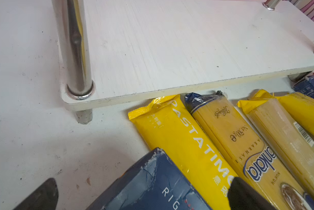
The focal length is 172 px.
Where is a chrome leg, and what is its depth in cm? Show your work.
Position in the image: (70, 20)
Opposite edges: (56, 21), (84, 16)
Size in the image = sqrt((84 - 56)**2 + (21 - 16)**2) = 28 px
True size ~ 2.0 cm
Depth = focal length * true size / size in the image = 172 * 2.0 / 28 = 12.3 cm
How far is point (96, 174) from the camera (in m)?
0.208
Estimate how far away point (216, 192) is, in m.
0.194
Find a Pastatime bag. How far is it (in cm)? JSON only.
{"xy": [174, 132], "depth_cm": 22.8}
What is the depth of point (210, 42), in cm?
29.2
